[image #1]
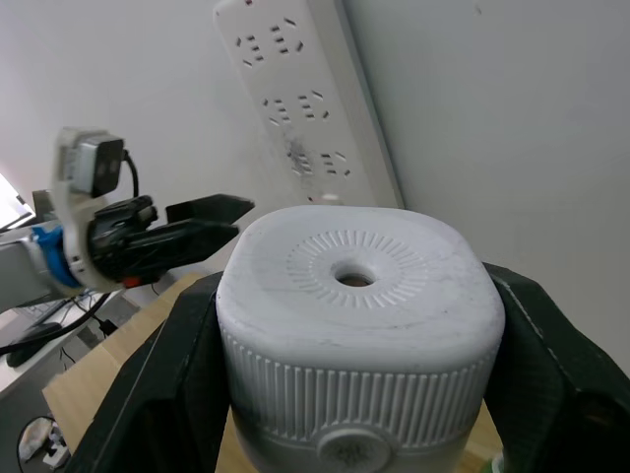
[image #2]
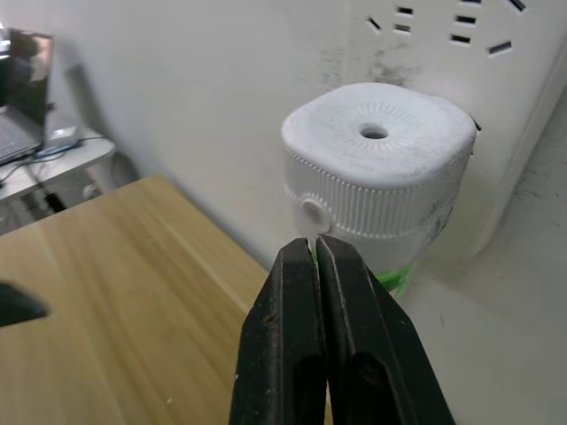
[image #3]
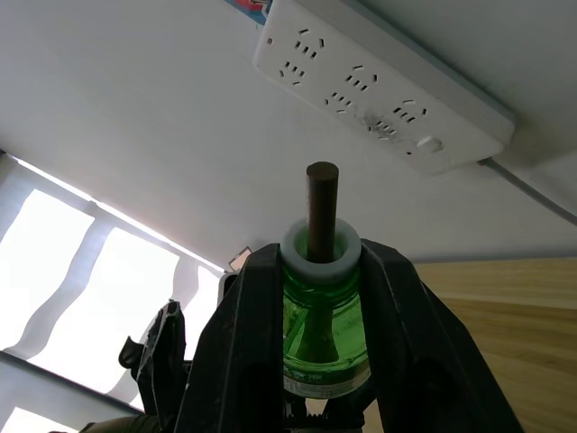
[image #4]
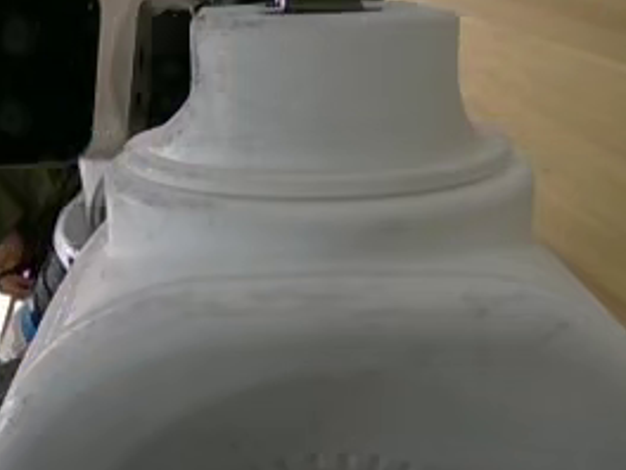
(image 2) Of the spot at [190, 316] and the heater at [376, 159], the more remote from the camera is the spot at [190, 316].
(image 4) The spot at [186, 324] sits 2.6 inches from the camera.
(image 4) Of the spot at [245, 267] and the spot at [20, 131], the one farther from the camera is the spot at [20, 131].
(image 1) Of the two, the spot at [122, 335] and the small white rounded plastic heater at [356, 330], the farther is the spot at [122, 335].
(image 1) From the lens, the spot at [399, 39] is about 8.8 inches away.
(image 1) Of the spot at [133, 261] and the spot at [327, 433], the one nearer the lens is the spot at [327, 433].
